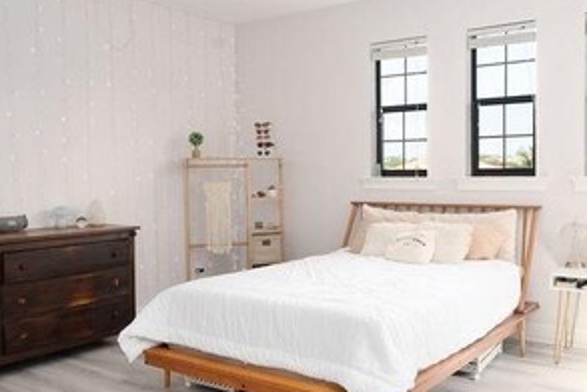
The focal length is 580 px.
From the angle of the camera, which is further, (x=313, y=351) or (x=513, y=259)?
(x=513, y=259)

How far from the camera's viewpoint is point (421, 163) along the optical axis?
5.02 metres

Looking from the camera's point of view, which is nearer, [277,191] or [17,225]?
[17,225]

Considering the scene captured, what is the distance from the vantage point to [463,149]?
470 centimetres

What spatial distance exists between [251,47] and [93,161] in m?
2.04

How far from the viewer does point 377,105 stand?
532 cm

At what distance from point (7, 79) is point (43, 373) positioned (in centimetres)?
217

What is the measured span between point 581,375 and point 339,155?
9.52ft

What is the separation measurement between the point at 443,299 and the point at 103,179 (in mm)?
3297

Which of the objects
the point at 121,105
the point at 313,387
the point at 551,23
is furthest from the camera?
the point at 121,105

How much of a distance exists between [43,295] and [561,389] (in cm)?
353

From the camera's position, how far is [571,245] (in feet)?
13.5

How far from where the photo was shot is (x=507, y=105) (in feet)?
14.9

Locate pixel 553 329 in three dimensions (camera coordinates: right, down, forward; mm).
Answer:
(2016, 1028, 4209)

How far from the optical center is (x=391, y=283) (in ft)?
11.4

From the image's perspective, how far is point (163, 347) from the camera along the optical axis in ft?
11.9

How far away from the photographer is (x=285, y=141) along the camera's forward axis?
5.95 m

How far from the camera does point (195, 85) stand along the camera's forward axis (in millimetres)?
5960

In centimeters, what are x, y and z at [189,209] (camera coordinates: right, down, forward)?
(-98, 12, 591)

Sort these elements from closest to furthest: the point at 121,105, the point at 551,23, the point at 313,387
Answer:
the point at 313,387
the point at 551,23
the point at 121,105

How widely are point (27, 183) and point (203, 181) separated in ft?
5.50

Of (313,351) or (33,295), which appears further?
(33,295)

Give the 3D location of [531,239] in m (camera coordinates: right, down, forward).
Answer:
(1.81, 0.33, 4.16)
